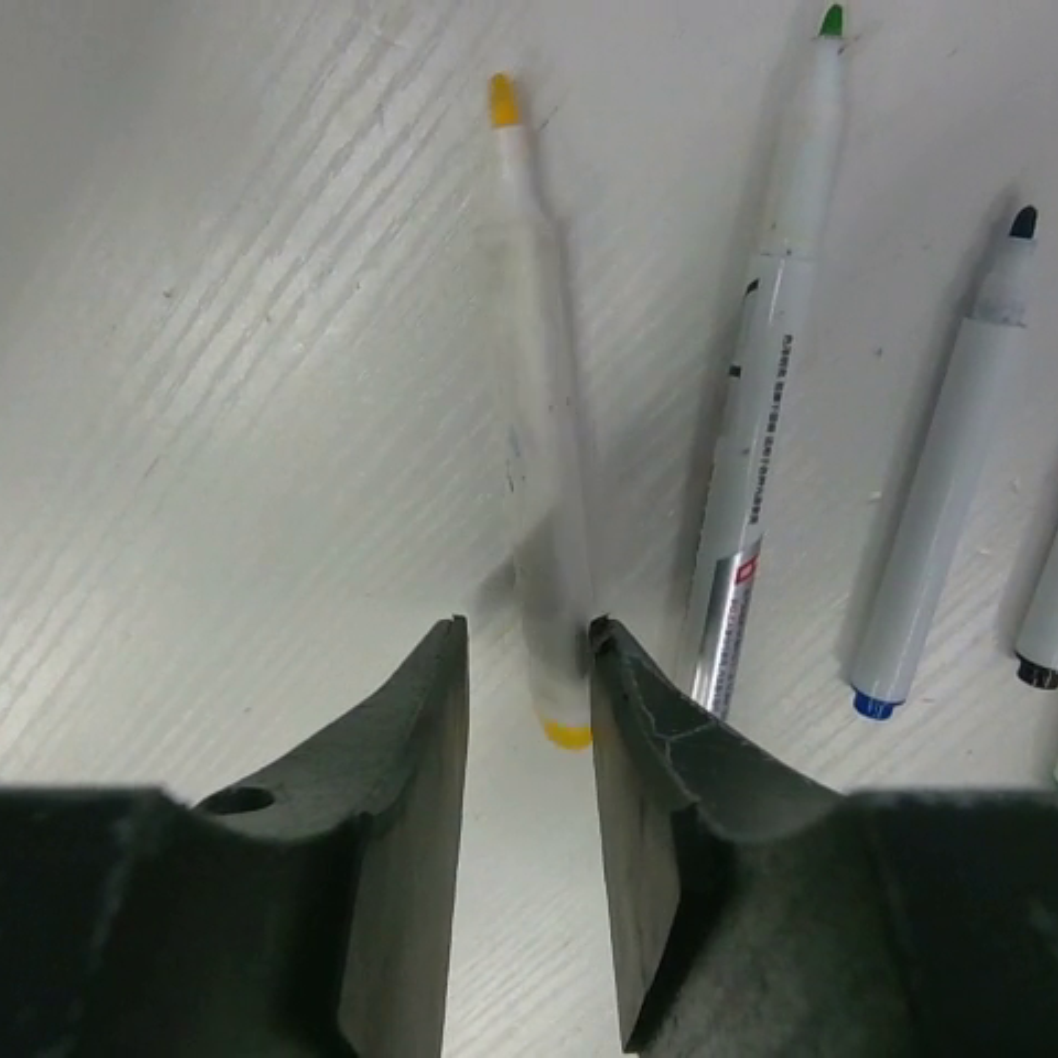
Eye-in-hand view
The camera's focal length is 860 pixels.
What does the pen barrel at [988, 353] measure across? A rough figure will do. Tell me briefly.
That'd be about 1 cm.
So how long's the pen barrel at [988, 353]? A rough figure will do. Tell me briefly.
Roughly 7 cm.
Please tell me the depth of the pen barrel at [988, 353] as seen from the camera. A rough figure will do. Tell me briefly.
The camera is 13 cm from the pen barrel at [988, 353].
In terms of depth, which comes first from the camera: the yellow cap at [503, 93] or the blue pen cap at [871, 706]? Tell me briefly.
The yellow cap is closest.
